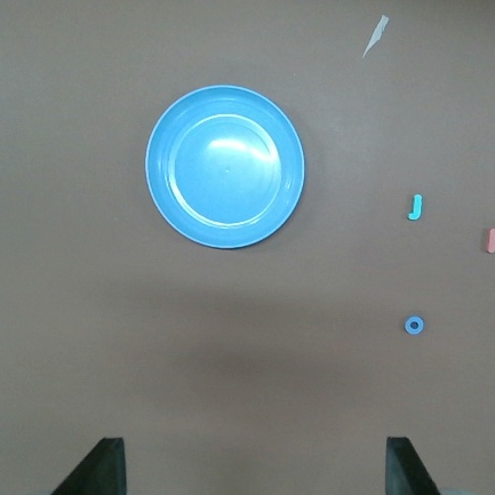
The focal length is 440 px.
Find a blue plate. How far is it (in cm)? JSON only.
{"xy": [224, 151], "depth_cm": 56.5}
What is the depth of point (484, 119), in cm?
56.3
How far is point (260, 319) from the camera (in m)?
0.607
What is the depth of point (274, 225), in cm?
56.4
